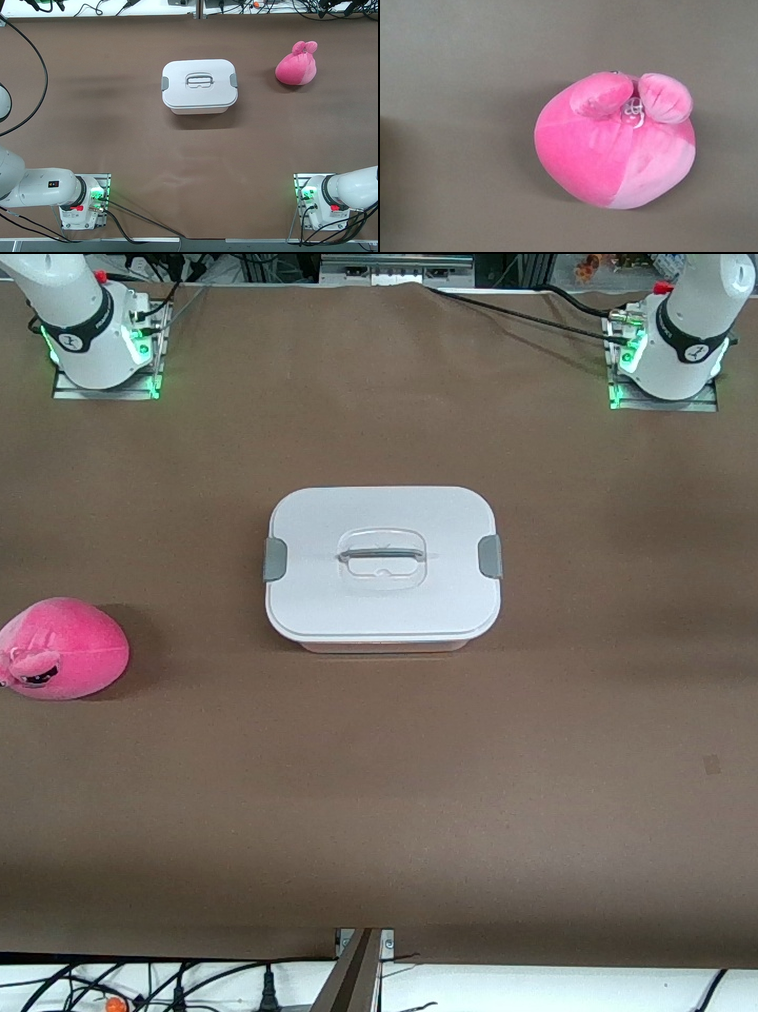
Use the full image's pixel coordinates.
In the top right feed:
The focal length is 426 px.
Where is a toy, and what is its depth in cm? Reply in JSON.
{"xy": [611, 147], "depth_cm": 42.2}
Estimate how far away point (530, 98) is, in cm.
56.6
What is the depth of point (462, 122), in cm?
57.7
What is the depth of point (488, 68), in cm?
56.3
